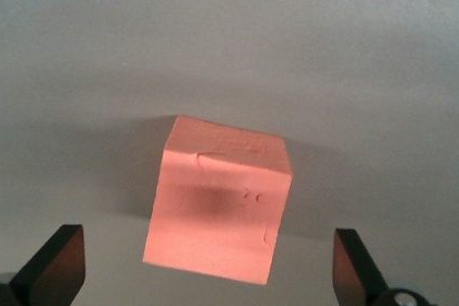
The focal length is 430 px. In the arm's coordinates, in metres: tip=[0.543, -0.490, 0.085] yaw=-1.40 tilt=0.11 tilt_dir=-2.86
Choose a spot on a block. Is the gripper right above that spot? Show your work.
Block: at (224, 183)
Spot straight below the gripper: (213, 209)
Offset right in the picture ~ 0.005 m
Offset up in the picture ~ 0.013 m
Picture right, in the arm's axes = (cos(yaw), sin(yaw)) = (cos(-1.40), sin(-1.40)) = (0.170, -0.985)
Picture up, in the arm's axes = (-sin(yaw), cos(yaw)) = (0.985, 0.170)
Move = offset right * picture right + offset up * picture up = 0.005 * (0.170, -0.985) + 0.013 * (0.985, 0.170) = (0.014, -0.003) m
Goal = tip + move = (0.543, -0.490) + (0.014, -0.003) = (0.557, -0.493) m
Length of the move = sqrt(0.014**2 + (-0.003)**2) = 0.014 m
Lined up (within 0.02 m)? 0.014 < 0.02, so yes
